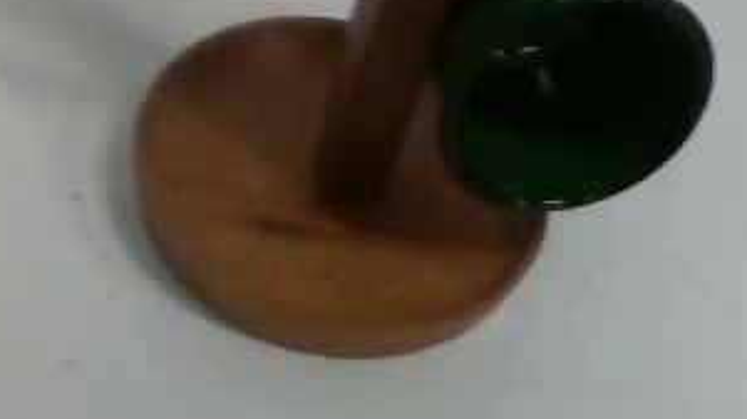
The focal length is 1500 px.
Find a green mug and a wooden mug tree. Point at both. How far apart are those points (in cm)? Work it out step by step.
Green mug: pixel (569, 65), depth ≈ 53.6 cm
Wooden mug tree: pixel (306, 207), depth ≈ 51.9 cm
Offset across the image ≈ 10.5 cm
Depth offset = 53.6 - 51.9 = 1.7 cm
Distance = sqrt(offset across the image^2 + depth offset^2) = sqrt(10.5^2 + 1.7^2) = 10.6 cm
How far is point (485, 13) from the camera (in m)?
0.45
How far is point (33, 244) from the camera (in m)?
0.49
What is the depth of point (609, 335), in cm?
54.0
